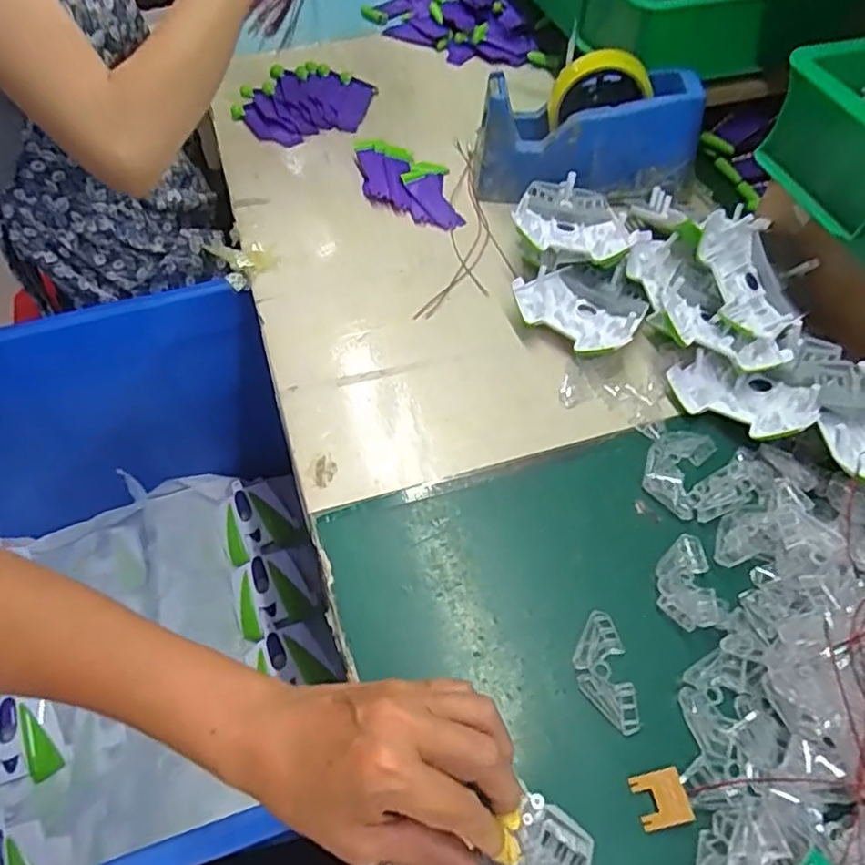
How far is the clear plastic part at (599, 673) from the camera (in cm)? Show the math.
Edges: (591, 611), (626, 736)
Real span ≈ 7.5 cm
Apparent span = √((626 − 591)² + (736 − 611)²) = 130 px
Focal length ≈ 640 px
Distance from the camera = focal length × real span / apparent span = 640 × 7.5 / 130 = 36.9 cm
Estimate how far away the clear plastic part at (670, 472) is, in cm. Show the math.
Edges: (708, 435), (679, 519)
Real span ≈ 6.2 cm
Apparent span = √((708 − 679)² + (519 − 435)²) = 89 px
Distance from the camera = focal length × real span / apparent span = 640 × 6.2 / 89 = 44.6 cm
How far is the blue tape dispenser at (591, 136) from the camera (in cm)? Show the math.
Edges: (477, 139), (699, 134)
Real span ≈ 20.5 cm
Apparent span = √((699 − 477)² + (139 − 134)²) = 222 px
Distance from the camera = focal length × real span / apparent span = 640 × 20.5 / 222 = 59.1 cm
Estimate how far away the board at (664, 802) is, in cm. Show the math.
Edges: (651, 771), (671, 828)
Real span ≈ 3.1 cm
Apparent span = √((671 − 651)² + (828 − 771)²) = 60 px
Distance from the camera = focal length × real span / apparent span = 640 × 3.1 / 60 = 33.1 cm
